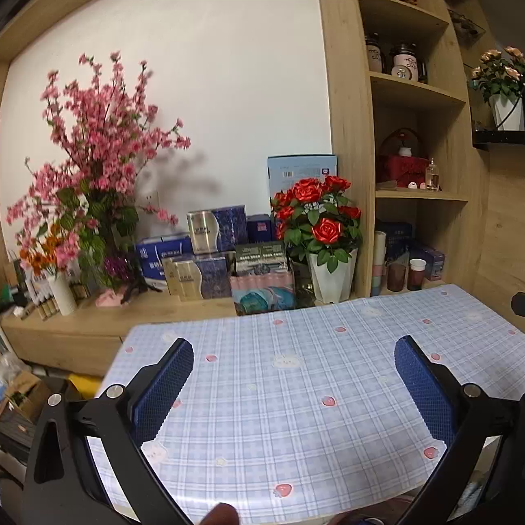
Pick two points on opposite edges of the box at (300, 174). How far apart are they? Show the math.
Actual span: about 26.9 cm
Edge pixels: (268, 177), (337, 171)
Apparent span = sqrt((337 - 268)^2 + (177 - 171)^2) = 69 px
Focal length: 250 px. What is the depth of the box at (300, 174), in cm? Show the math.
Depth = focal length * actual span / apparent span = 250 * 26.9 / 69 = 97.5 cm
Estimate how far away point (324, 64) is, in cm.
81.9
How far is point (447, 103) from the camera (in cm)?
65.0
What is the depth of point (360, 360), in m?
0.548
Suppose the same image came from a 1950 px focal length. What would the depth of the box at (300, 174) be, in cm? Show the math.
Depth = focal length * actual span / apparent span = 1950 * 26.9 / 69 = 760.2 cm
